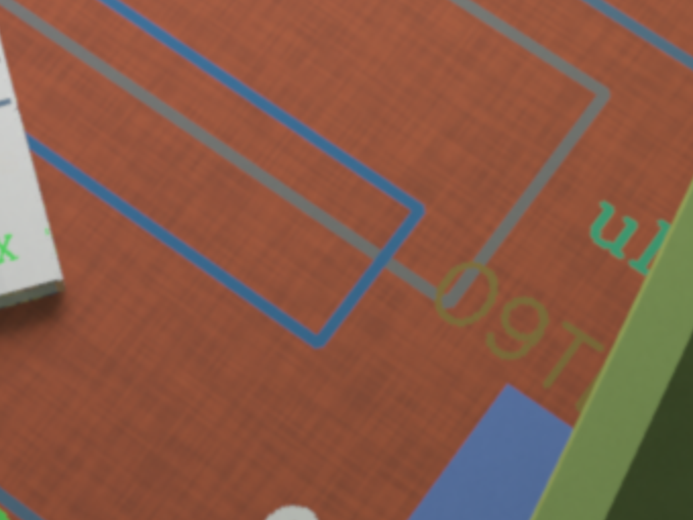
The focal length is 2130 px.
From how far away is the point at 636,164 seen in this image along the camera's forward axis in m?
0.507

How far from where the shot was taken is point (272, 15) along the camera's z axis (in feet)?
1.700

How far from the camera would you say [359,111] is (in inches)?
20.09

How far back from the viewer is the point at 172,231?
1.638 ft

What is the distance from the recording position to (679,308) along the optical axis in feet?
0.866
